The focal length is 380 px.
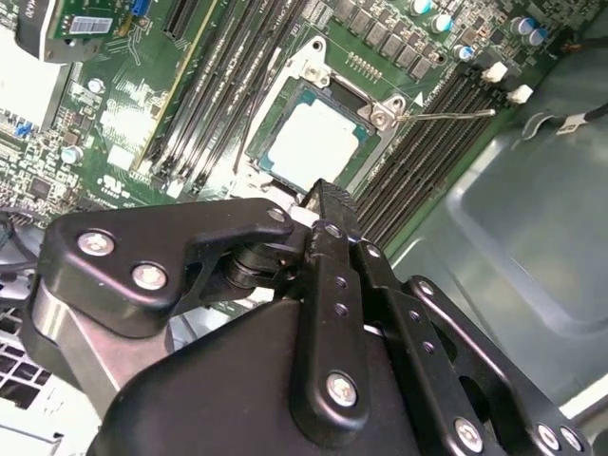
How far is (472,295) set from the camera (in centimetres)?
18.7

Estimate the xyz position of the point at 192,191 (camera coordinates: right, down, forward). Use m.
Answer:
(-0.067, -0.021, 0.229)

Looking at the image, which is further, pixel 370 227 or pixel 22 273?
pixel 22 273

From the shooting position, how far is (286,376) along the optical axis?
70 mm

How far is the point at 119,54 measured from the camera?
20.2 centimetres

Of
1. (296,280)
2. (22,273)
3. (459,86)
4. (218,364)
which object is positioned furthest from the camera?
(22,273)

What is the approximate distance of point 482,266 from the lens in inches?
7.56

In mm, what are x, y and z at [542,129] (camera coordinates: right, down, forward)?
(132, -52, 204)

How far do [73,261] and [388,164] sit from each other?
19.7 centimetres

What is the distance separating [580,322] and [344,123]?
146 millimetres

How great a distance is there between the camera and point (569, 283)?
14.8 cm

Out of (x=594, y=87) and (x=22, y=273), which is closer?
(x=594, y=87)

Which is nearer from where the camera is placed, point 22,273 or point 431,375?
point 431,375

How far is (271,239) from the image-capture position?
110 millimetres

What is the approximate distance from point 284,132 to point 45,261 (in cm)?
16.3

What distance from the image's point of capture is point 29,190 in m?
0.24

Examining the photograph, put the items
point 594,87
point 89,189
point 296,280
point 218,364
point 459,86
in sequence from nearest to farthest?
point 218,364, point 296,280, point 594,87, point 459,86, point 89,189

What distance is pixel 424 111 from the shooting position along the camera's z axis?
0.22 m

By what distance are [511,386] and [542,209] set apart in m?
0.11

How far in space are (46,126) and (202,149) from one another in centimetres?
9.0

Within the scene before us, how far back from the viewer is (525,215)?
0.18 metres

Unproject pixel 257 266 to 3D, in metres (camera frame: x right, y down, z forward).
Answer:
(-0.013, 0.012, 0.113)

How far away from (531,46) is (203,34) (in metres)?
0.18
